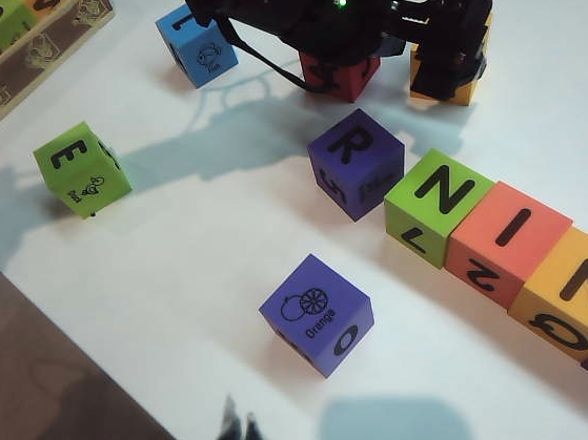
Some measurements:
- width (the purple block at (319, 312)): 0.067 m
